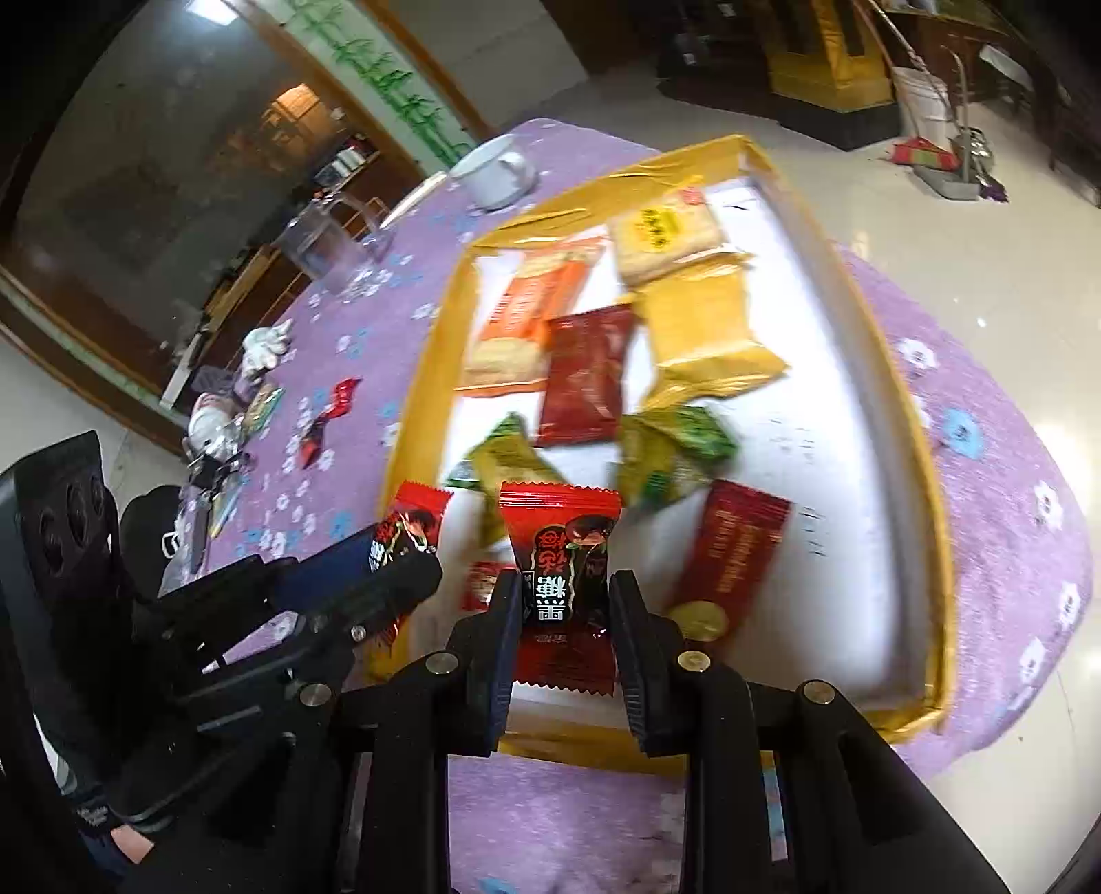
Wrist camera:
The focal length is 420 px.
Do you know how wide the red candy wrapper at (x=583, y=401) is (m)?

Approximately 0.036 meters.

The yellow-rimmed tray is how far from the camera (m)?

Approximately 0.141 meters.

